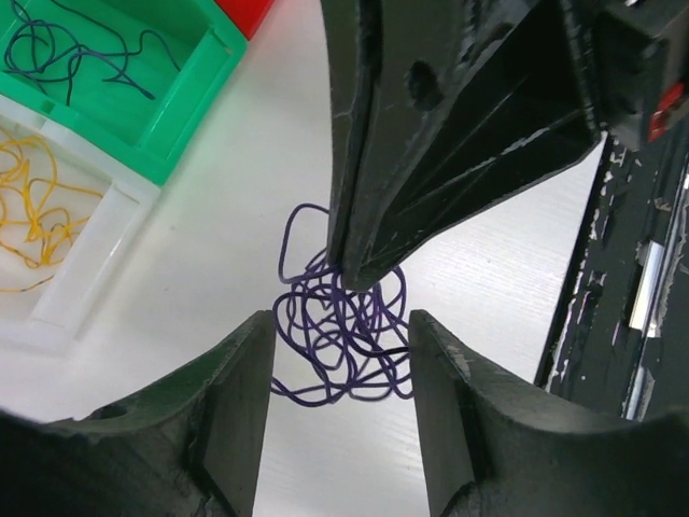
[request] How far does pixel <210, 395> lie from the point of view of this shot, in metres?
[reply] around 0.081 m
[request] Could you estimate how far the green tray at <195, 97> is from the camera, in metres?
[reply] around 0.310 m
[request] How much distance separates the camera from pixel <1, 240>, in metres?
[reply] around 0.317 m
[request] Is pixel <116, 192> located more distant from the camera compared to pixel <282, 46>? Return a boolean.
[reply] false
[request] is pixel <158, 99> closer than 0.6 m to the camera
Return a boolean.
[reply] true
